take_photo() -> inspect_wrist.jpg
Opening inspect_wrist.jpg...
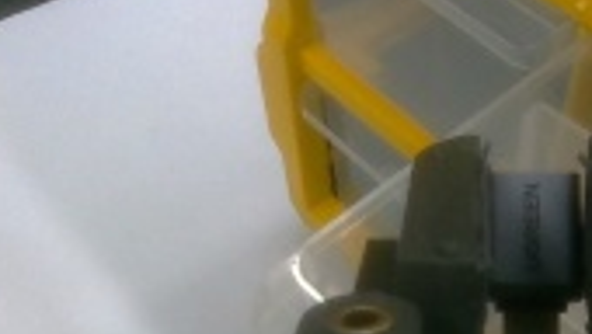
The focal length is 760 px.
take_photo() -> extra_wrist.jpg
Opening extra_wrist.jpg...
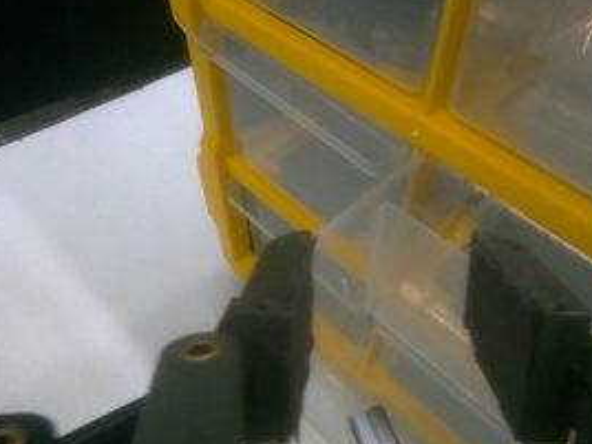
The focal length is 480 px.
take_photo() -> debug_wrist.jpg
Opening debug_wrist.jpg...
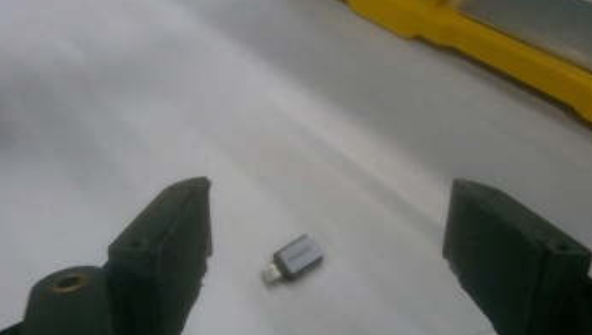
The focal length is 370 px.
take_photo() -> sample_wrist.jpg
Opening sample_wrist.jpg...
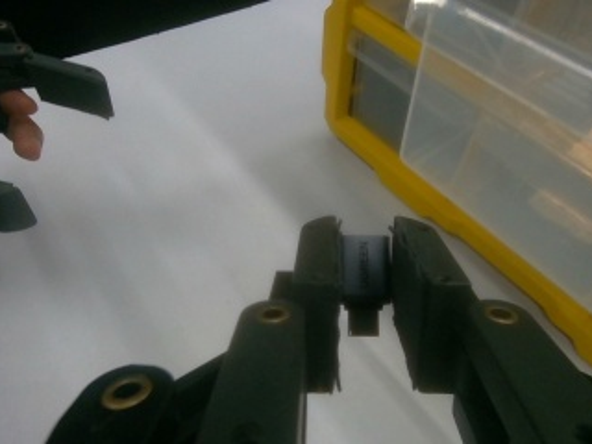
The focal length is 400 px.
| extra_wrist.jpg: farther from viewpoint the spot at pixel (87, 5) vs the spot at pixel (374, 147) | The spot at pixel (87, 5) |
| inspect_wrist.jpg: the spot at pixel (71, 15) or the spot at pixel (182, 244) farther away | The spot at pixel (71, 15) |
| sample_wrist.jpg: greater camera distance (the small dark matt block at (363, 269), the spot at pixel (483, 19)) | The spot at pixel (483, 19) |
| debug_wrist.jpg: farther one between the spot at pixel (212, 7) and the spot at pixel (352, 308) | The spot at pixel (212, 7) |
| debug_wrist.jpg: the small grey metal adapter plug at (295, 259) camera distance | 0.166 meters |
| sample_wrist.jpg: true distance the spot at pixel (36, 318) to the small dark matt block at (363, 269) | 0.258 meters |
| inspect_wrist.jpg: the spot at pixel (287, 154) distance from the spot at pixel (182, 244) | 0.077 meters |
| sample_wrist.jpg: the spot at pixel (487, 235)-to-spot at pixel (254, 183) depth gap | 0.062 meters |
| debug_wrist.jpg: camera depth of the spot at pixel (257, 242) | 0.177 meters |
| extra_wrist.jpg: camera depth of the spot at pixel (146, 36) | 0.558 meters |
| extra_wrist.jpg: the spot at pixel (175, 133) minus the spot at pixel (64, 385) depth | 0.160 meters |
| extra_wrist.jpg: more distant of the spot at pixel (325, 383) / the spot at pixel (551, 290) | The spot at pixel (325, 383) |
